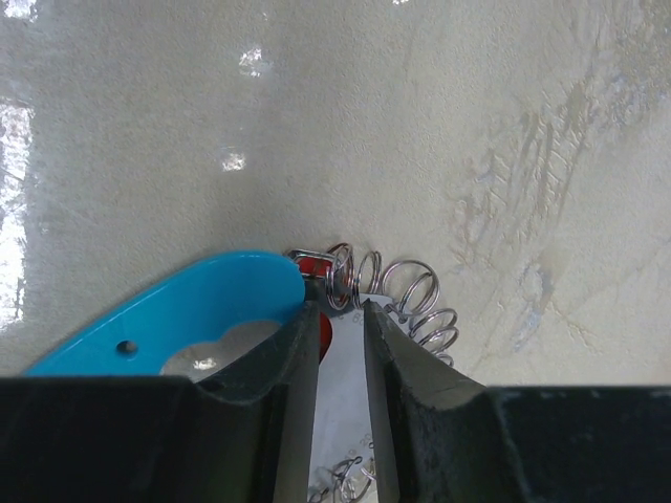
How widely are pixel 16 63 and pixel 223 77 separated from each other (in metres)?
0.053

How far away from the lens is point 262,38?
127mm

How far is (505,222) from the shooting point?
0.183 m

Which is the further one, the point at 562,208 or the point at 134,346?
the point at 562,208

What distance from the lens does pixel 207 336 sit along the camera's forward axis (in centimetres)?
14.5

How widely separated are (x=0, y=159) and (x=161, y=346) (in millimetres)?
71

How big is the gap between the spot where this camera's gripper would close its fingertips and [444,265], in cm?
5.4

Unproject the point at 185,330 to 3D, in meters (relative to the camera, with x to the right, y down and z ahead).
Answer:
(-0.054, 0.025, 0.141)

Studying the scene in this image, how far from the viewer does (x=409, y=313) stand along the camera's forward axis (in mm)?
176

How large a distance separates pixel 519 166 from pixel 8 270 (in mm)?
189

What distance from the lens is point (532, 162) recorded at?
18.0 centimetres

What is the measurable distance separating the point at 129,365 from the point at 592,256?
0.218 metres

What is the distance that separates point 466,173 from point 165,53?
116mm

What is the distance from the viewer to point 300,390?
7.1cm

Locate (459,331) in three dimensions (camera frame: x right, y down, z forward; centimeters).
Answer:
(5.4, 3.4, 19.0)

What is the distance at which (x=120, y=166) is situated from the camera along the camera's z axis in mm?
122

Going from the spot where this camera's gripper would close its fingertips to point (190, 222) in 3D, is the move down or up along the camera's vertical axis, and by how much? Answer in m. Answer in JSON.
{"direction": "up", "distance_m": 0.029}

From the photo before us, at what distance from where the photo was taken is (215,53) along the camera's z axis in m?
0.123

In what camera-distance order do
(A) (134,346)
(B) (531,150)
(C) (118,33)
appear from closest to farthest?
(C) (118,33), (A) (134,346), (B) (531,150)

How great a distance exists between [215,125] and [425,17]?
8.3cm

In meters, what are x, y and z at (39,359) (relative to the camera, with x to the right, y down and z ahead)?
(-0.095, 0.032, 0.127)

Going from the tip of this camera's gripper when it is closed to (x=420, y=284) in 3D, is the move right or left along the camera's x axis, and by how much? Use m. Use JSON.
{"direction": "right", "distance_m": 0.034}

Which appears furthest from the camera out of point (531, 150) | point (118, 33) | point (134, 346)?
point (531, 150)

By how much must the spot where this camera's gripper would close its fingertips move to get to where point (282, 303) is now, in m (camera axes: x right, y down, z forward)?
(-0.021, -0.001, 0.001)

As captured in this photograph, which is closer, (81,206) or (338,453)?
(81,206)

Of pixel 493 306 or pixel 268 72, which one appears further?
pixel 493 306

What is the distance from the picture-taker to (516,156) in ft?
0.578
